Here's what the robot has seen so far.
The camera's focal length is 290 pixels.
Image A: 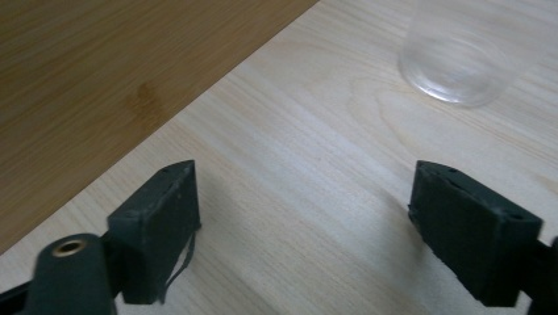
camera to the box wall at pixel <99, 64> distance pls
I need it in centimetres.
8.8
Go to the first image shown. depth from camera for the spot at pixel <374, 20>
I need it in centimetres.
15.8
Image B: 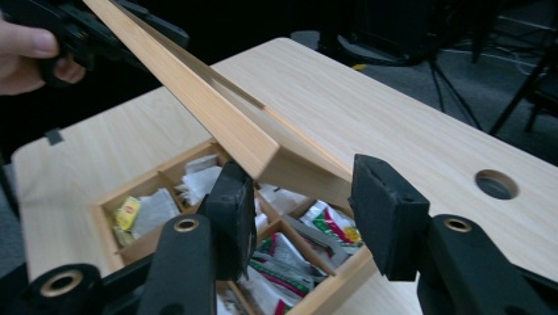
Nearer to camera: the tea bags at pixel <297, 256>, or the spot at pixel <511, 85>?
tea bags at pixel <297, 256>
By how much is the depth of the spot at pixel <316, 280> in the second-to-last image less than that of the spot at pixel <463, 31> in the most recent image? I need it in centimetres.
171.8
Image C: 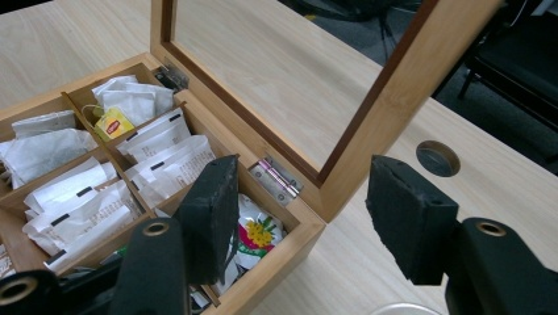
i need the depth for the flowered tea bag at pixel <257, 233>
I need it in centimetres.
19.4
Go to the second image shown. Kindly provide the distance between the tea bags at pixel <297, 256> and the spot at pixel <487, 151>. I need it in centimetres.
34.2
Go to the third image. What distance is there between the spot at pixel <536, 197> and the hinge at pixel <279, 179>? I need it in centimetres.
29.2
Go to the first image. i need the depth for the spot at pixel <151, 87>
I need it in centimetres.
10.7
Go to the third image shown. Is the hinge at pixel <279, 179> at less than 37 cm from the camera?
yes
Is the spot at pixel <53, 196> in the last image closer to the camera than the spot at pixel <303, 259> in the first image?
no
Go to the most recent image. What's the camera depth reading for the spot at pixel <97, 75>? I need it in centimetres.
24.5
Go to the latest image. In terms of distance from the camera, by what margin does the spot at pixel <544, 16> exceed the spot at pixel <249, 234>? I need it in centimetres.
76.0
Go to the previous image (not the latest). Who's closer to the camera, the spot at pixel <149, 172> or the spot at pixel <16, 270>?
spot at pixel <149, 172>
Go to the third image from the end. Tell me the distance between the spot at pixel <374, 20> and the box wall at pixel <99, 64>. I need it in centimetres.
13.8
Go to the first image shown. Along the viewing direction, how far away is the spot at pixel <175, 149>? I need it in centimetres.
11.8
